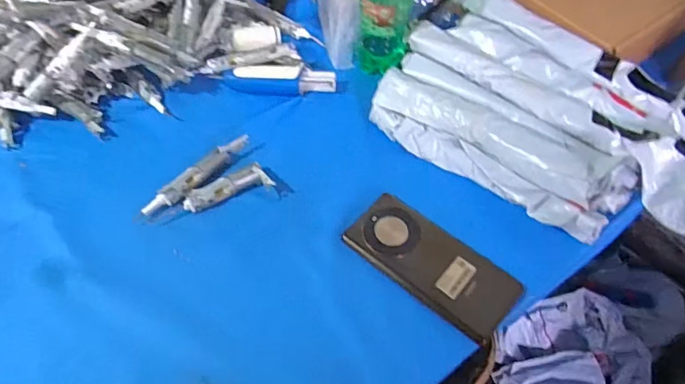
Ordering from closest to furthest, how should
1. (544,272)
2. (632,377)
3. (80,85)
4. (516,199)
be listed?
1. (516,199)
2. (80,85)
3. (544,272)
4. (632,377)

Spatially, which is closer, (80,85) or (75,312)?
(75,312)

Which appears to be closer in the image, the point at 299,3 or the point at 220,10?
the point at 220,10

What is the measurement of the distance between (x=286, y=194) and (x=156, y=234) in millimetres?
134

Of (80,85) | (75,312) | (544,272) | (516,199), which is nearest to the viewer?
(75,312)

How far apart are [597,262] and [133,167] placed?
85.4 cm

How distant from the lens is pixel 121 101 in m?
0.577

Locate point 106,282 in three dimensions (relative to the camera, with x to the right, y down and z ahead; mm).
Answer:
(-220, 85, 454)

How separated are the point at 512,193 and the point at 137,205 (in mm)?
384

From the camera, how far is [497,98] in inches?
20.93

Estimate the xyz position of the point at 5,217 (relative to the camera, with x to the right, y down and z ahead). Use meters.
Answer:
(-0.338, 0.026, 0.488)

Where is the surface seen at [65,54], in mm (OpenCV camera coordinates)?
(-300, -150, 530)

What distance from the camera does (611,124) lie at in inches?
19.13

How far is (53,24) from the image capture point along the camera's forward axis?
0.532 meters

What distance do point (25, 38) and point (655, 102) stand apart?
0.680 metres

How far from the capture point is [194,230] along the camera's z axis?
0.488m

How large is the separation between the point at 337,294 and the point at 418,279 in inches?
3.05

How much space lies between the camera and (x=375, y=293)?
1.510ft

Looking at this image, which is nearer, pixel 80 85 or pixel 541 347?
pixel 80 85

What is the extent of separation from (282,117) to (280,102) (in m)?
0.024

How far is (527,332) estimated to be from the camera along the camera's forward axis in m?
0.925

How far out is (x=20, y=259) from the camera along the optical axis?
463 mm

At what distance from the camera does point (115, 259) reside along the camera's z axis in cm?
46.7
